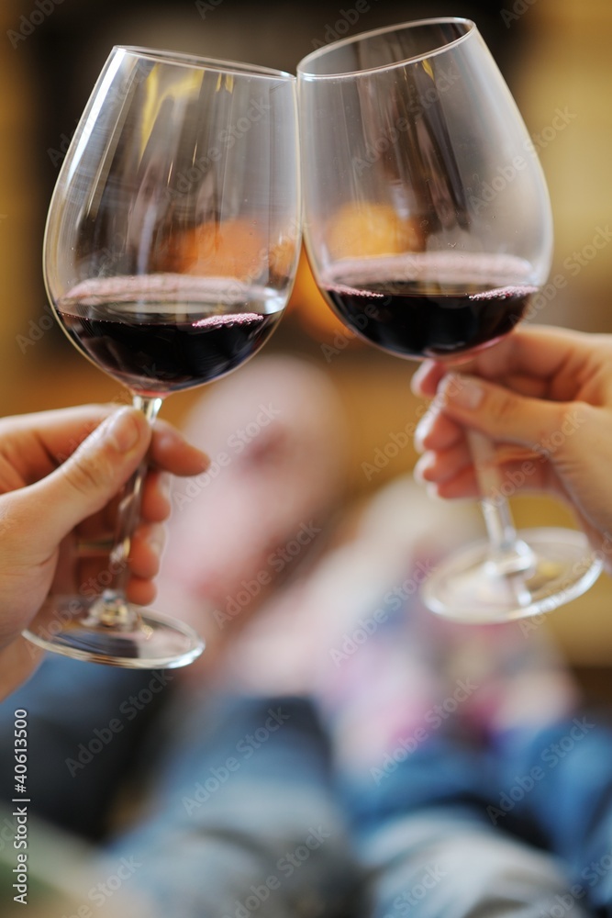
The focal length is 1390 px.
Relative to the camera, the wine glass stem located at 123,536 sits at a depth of 547mm.
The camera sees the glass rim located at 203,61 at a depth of 476mm.
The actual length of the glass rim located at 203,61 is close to 63mm.
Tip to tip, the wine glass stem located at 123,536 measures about 91mm.
